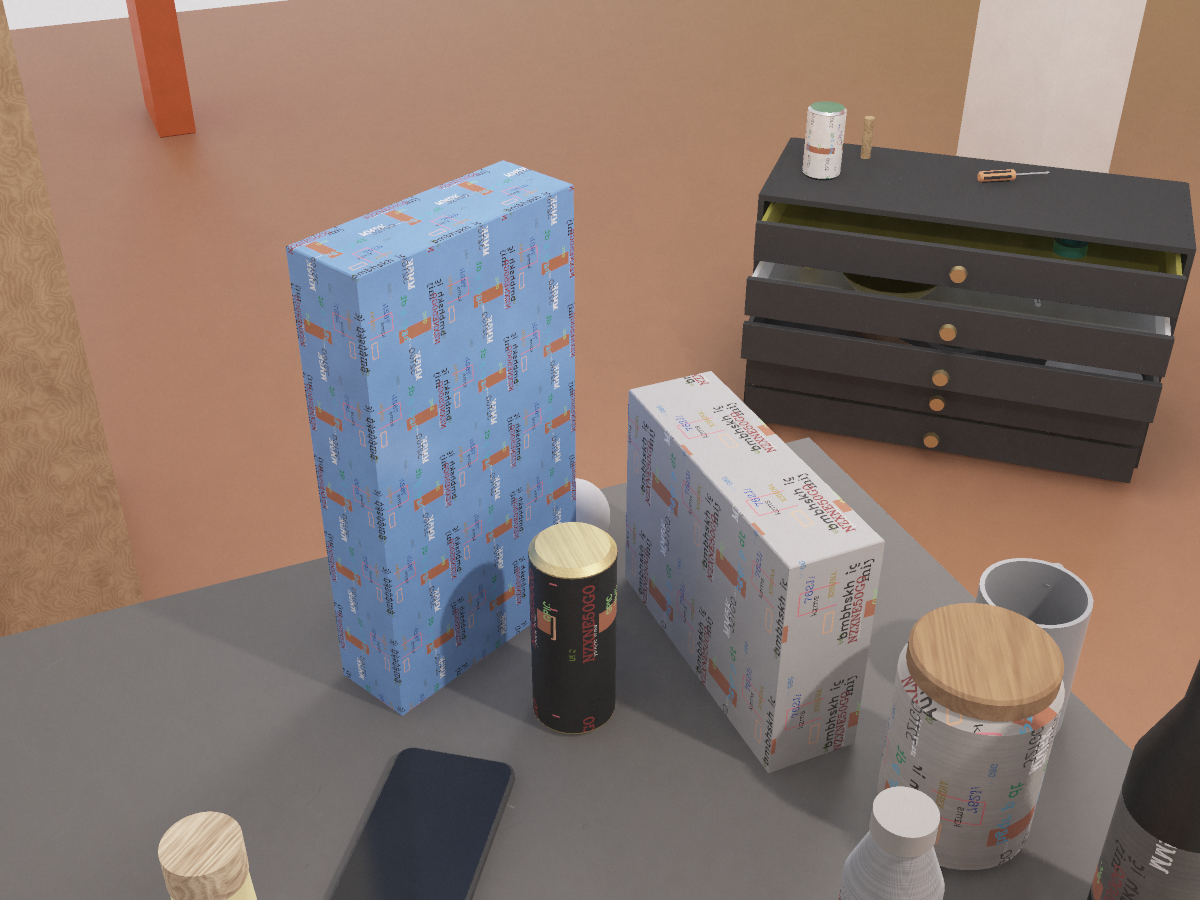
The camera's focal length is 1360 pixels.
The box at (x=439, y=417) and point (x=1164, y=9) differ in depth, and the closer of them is the box at (x=439, y=417).
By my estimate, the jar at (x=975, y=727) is 0.71 m from the camera.
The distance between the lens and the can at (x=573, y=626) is 0.80 m.
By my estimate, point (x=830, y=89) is 4.05 m from the camera.
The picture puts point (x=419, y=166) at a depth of 3.53 m.
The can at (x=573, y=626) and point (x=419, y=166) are 2.89 m apart.
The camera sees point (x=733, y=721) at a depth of 0.86 m.
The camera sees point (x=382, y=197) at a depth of 3.36 m.
